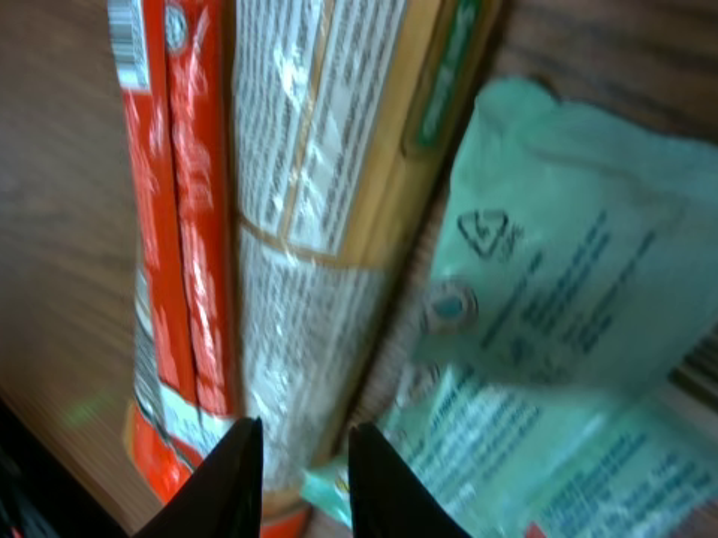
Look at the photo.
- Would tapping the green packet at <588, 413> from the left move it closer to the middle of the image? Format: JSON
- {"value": "no"}
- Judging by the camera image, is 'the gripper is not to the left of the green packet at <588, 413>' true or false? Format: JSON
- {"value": "false"}
